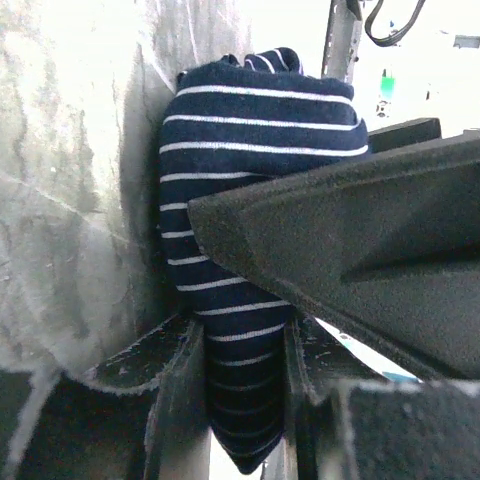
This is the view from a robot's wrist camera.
Question: Tell me the sideways distance I'd have to cover to line up with the navy white-striped underwear @ (261, 124).
Answer: 0.4 cm to the right

